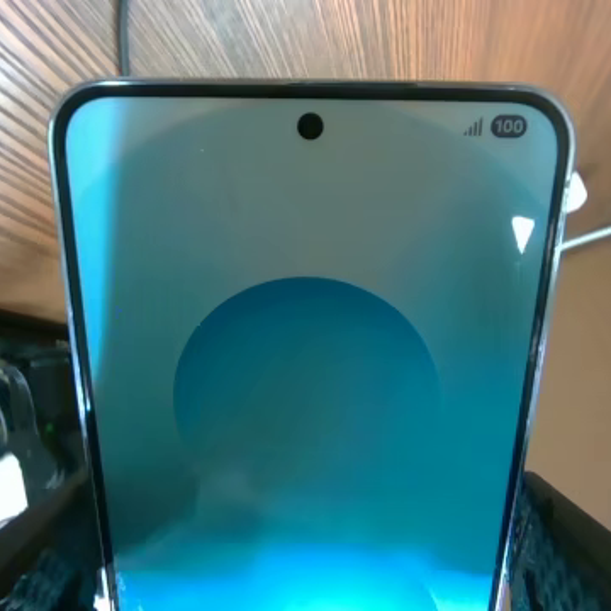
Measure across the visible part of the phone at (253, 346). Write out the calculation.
True size ≈ 6.9 cm
Endpoints: (73, 346), (542, 346)
Apparent size = 542 − 73 = 469 px
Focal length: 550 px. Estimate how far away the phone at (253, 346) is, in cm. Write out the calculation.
Depth = focal length × true size ÷ apparent size = 550 × 6.9 ÷ 469 = 8.1 cm
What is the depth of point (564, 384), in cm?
90.9
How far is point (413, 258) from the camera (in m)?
0.076
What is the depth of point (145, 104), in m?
0.072
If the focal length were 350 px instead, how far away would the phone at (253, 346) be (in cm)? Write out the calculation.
Depth = focal length × true size ÷ apparent size = 350 × 6.9 ÷ 469 = 5.1 cm
